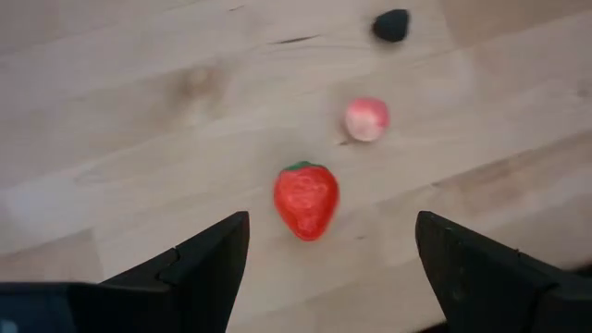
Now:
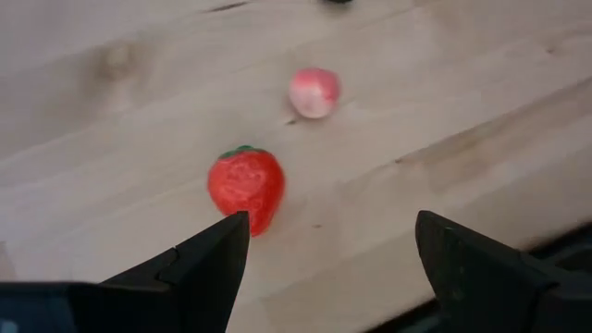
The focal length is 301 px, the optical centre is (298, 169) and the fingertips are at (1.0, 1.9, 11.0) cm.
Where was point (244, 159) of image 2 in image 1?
[309, 172]
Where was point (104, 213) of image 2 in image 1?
[177, 211]
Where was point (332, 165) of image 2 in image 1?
[377, 183]
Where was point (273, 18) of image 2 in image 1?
[333, 52]
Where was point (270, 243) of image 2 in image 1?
[319, 250]
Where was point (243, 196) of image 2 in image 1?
[308, 204]
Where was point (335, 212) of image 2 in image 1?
[377, 226]
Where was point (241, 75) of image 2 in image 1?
[302, 100]
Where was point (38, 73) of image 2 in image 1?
[130, 88]
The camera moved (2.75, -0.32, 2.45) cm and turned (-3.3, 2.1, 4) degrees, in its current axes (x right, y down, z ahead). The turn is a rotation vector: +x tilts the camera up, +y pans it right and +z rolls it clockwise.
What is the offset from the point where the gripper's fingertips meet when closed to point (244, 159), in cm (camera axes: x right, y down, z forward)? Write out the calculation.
In image 1: (309, 172)
Lens distortion: small
Without the rotation = (309, 172) rotated by (3.3, -2.1, -4) degrees = (298, 154)
Parallax in x = 298 − 244 = 54 px
Pixels from centre = 298 − 298 = 0 px
Depth = (focal length × move right − pixels from centre × move ahead) ÷ parallax = (301 × 2.75 − 0 × 2.45) ÷ 54 = (827.75 − 0) ÷ 54 = 827.75 ÷ 54 = 15.3 cm
Right of the camera = (x − centre x) × depth ÷ focal length = (244 − 298) × 15.3 ÷ 301 = -2.7 cm
Down from the camera = (y − centre y) × depth ÷ focal length = (159 − 169) × 15.3 ÷ 301 = -0.5 cm
From the fingertips = (right, down, depth) − fingertips = (-2.7, -0.5, 15.3) − (1.0, 1.9, 11.0) = (-3.7, -2.4, 4.3) cm
Between the fingers? no
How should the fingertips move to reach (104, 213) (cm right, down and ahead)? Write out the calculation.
In image 1: (177, 211)
Lens distortion: small
Without the rotation = (177, 211) rotated by (3.3, -2.1, -4) degrees = (168, 203)
Parallax in x = 168 − 104 = 64 px
Pixels from centre = 168 − 298 = -130 px
Depth = (focal length × move right − pixels from centre × move ahead) ÷ parallax = (301 × 2.75 − (-130) × 2.45) ÷ 64 = (827.75 − (-318.5)) ÷ 64 = 1146.25 ÷ 64 = 17.9 cm
Right of the camera = (x − centre x) × depth ÷ focal length = (104 − 298) × 17.9 ÷ 301 = -11.5 cm
Down from the camera = (y − centre y) × depth ÷ focal length = (213 − 169) × 17.9 ÷ 301 = 2.6 cm
From the fingertips = (right, down, depth) − fingertips = (-11.5, 2.6, 17.9) − (1.0, 1.9, 11.0) = (-12.5, 0.7, 6.9) cm
Between the fingers? no
